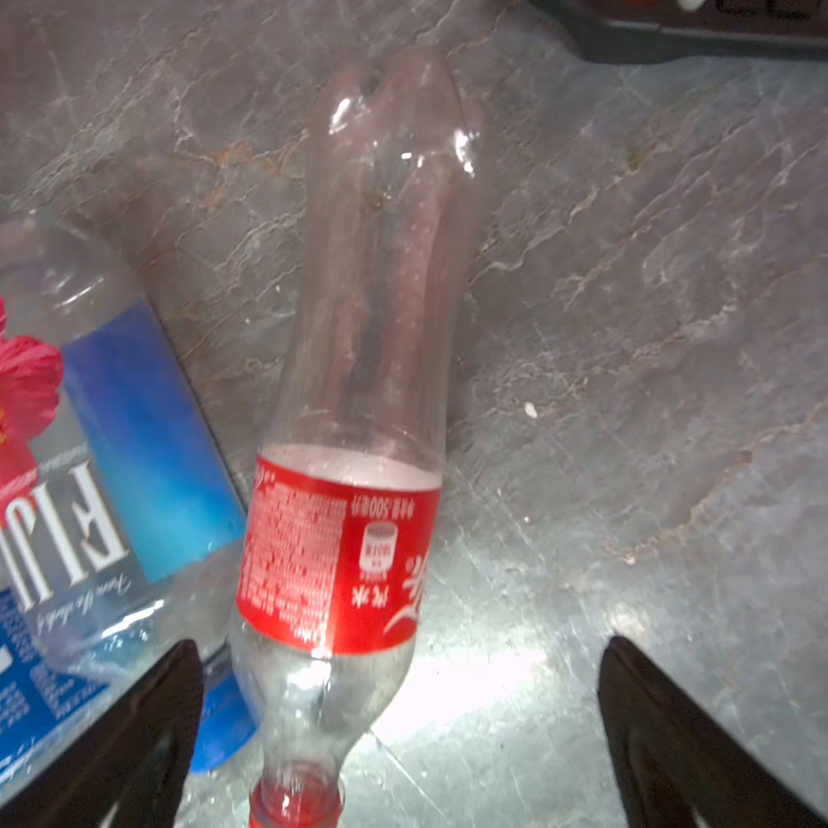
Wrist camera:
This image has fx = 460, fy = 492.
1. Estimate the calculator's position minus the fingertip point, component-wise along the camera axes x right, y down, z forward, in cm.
7.6, -16.9, 6.1
